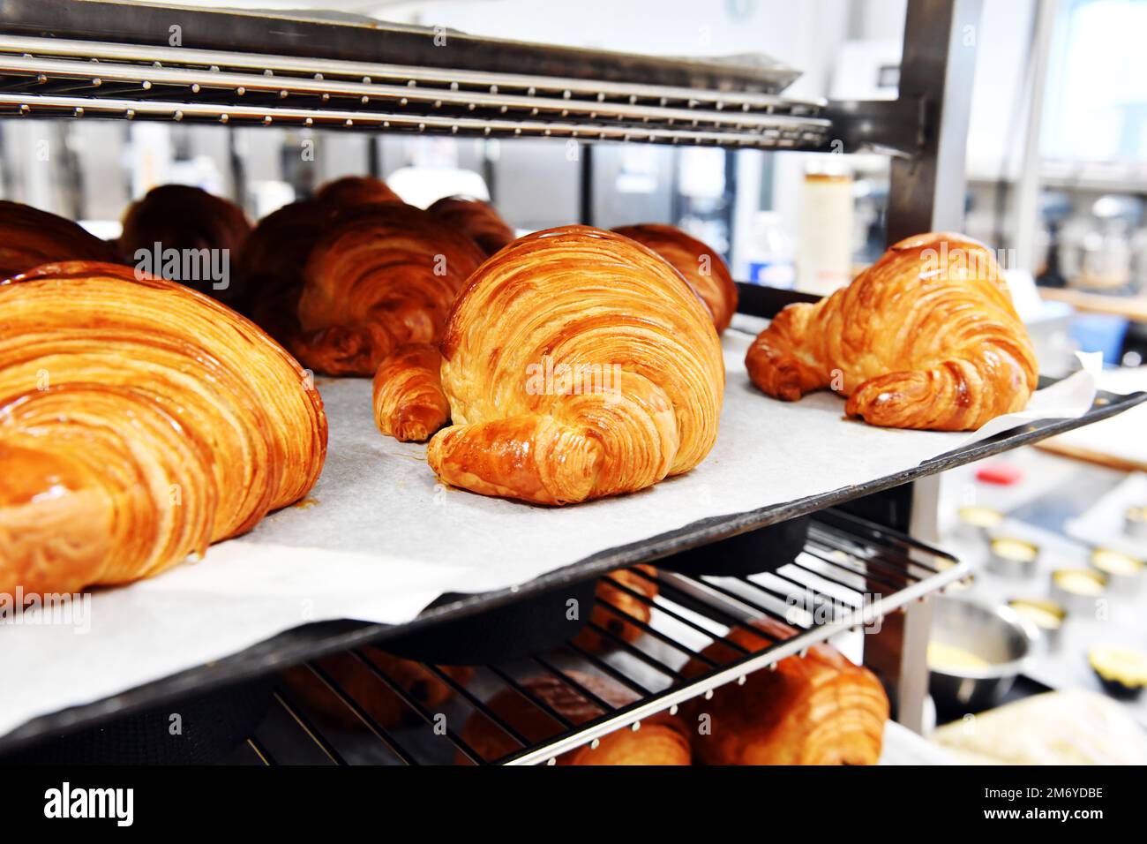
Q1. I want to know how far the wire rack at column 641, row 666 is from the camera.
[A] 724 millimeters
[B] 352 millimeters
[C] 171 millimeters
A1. [A]

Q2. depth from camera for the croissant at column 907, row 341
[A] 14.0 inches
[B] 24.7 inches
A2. [B]

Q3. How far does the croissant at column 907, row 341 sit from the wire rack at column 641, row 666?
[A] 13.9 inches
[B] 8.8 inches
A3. [B]

